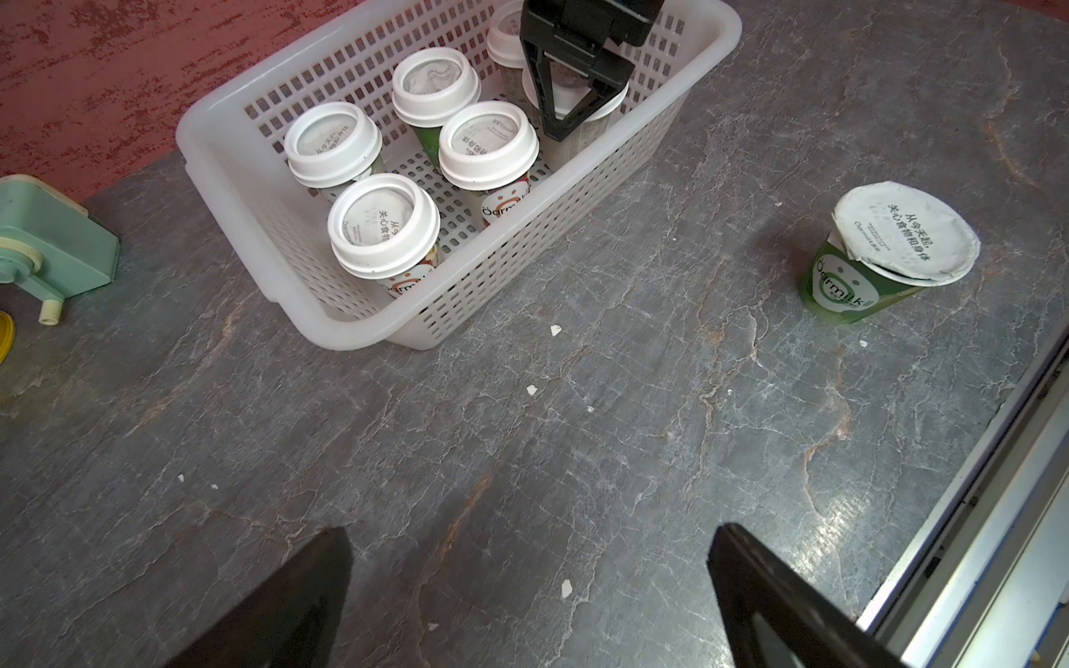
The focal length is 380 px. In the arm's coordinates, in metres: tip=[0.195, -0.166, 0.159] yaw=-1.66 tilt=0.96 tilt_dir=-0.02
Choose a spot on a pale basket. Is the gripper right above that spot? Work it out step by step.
Pale basket: pixel (232, 190)
Going straight down, the gripper lands at: (555, 541)
Offset right in the image ≈ -0.197 m
Offset up in the image ≈ 0.187 m
Image right, in the arm's axes = (cos(yaw), sin(yaw)) = (cos(-1.66), sin(-1.66)) = (-0.089, -0.996)
Image up, in the arm's axes = (-sin(yaw), cos(yaw)) = (0.996, -0.089)
Move = offset right × image right + offset up × image up = -0.197 × (-0.089, -0.996) + 0.187 × (0.996, -0.089) = (0.204, 0.180) m
Goal = tip + move = (0.195, -0.166) + (0.204, 0.180) = (0.399, 0.014) m
Length of the move = √(0.204² + 0.180²) = 0.272 m
Lined up (within 0.02 m)? 0.272 ≥ 0.02, so no
